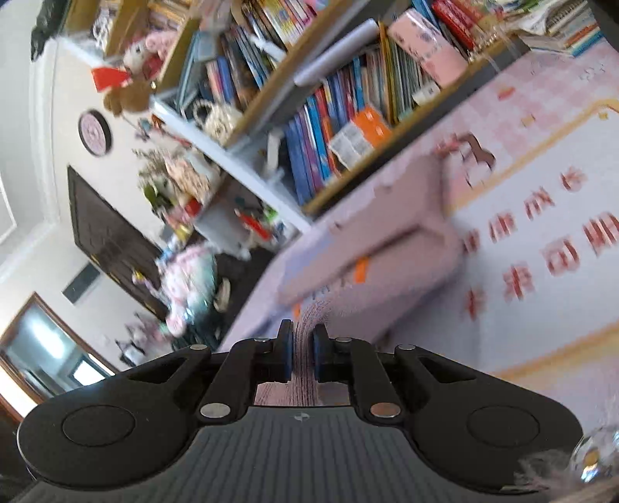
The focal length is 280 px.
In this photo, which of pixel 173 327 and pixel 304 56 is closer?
pixel 304 56

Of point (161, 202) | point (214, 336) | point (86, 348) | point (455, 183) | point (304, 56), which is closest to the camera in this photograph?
point (455, 183)

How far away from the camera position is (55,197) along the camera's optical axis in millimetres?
1859

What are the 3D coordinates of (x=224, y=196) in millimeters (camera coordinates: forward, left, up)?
(1230, 329, 267)

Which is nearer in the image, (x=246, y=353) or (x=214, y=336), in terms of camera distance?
(x=246, y=353)

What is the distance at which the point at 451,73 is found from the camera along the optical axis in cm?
41.4

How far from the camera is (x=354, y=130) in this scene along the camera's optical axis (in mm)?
601

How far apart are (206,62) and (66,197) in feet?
6.77

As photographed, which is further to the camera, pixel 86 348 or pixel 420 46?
pixel 86 348

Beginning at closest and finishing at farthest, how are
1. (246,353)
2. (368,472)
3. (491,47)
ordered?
(368,472) < (246,353) < (491,47)

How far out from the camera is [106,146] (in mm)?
1253

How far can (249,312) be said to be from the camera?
716 millimetres

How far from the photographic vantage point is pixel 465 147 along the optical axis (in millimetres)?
326

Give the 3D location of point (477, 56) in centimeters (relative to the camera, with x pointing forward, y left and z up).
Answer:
(37.9, -34.7, 39.1)

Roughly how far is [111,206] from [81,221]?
2.171 feet

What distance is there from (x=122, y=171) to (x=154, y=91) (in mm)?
909

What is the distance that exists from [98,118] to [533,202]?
1.75 meters

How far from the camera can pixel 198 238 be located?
114.8 centimetres

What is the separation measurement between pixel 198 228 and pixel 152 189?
1.701 feet

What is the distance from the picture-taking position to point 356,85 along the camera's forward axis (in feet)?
1.88

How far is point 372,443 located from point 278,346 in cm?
5.4

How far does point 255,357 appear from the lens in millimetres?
86

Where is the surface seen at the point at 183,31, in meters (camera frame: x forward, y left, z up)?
(0.520, 0.293, 0.570)
